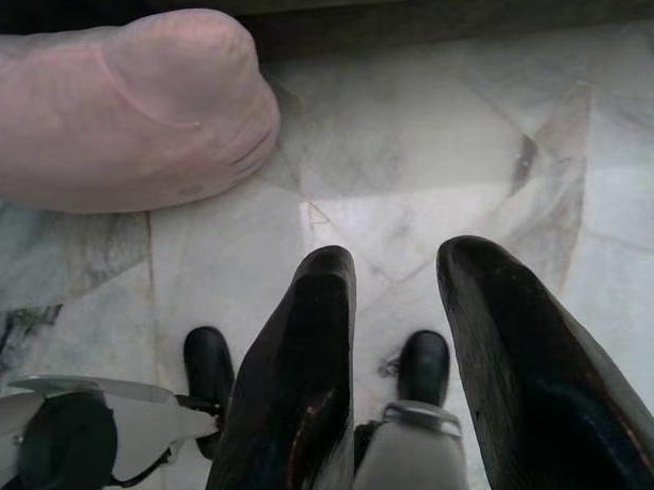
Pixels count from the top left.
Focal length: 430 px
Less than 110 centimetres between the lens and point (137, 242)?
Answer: yes
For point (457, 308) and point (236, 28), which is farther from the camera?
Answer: point (236, 28)
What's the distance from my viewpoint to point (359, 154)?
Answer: 70.1 centimetres
